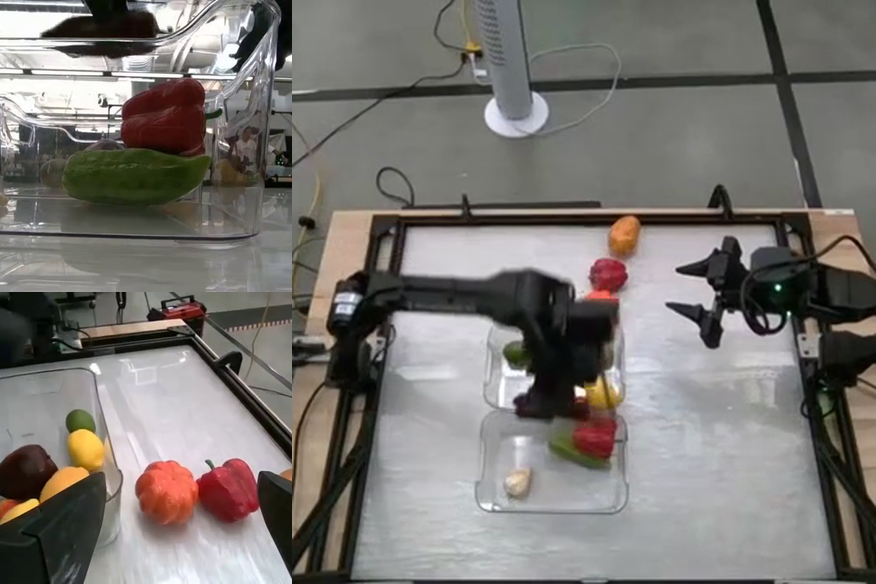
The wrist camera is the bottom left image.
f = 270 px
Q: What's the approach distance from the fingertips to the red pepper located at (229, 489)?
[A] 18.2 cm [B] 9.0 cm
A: [A]
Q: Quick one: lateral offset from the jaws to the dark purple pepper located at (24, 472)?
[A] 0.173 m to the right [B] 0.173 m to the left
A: [B]
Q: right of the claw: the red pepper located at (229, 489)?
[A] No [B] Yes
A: [B]
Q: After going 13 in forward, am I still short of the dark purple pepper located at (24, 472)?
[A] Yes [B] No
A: [B]
